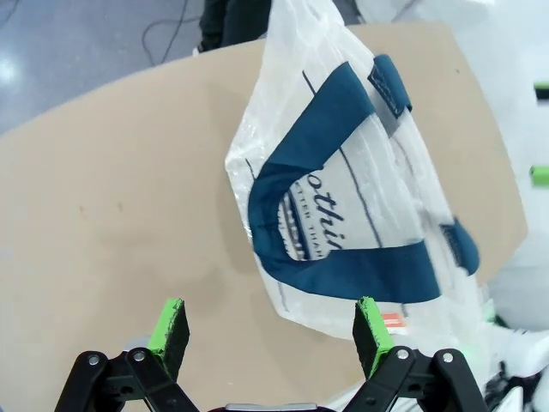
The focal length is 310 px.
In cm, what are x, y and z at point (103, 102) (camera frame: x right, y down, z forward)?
(-25.3, -15.9, 39.3)

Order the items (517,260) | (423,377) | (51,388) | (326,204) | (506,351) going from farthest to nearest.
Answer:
(517,260)
(506,351)
(51,388)
(326,204)
(423,377)

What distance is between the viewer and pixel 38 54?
3.586 feet

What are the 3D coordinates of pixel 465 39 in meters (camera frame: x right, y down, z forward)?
(0.729, -0.653, 0.899)

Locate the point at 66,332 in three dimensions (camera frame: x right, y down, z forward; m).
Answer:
(-0.292, 0.172, 0.344)

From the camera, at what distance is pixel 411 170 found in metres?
0.174

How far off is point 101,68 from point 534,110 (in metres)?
1.807

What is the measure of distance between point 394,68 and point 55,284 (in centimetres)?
46.0

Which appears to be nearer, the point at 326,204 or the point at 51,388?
the point at 326,204

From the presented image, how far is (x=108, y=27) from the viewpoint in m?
1.205

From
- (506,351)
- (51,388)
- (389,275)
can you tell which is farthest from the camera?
(506,351)

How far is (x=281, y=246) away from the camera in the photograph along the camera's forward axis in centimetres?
32.7

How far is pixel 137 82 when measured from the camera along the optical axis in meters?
0.409

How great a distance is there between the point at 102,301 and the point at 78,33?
1.489 metres

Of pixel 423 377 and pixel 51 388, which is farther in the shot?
pixel 51 388

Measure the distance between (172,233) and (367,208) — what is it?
28.1cm

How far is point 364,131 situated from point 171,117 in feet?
1.048

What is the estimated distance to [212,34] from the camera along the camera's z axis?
42.37 inches

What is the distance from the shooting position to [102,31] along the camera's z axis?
119.6cm

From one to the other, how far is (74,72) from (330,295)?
1523 millimetres

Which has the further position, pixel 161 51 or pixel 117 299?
pixel 161 51

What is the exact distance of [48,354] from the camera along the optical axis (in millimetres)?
330

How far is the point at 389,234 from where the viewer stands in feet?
0.632
